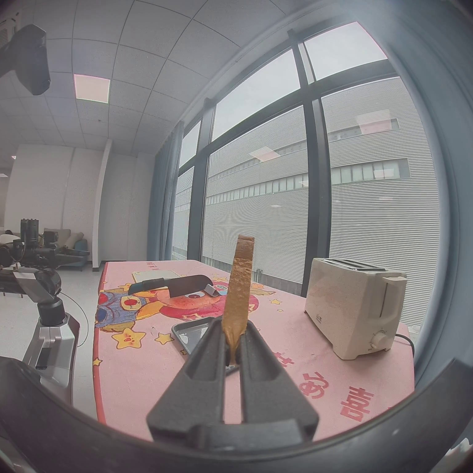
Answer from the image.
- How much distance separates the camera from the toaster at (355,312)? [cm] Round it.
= 21
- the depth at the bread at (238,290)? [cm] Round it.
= 8
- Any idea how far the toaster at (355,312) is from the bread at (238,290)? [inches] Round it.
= 10
